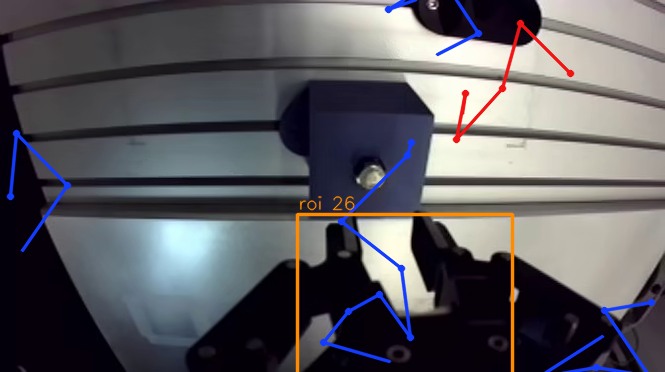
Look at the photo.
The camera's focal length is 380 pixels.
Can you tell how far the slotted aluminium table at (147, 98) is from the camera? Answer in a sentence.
That's 0.273 meters.
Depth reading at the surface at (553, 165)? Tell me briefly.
Roughly 0.314 meters.
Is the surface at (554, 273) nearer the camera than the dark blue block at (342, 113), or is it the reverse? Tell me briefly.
Looks like the dark blue block at (342, 113).
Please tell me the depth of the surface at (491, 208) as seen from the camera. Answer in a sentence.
It's about 0.335 meters away.
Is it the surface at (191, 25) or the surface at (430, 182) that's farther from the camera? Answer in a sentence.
It would be the surface at (430, 182).
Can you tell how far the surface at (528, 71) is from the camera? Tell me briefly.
Roughly 0.266 meters from the viewpoint.
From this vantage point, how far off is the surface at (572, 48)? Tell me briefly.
0.254 meters.
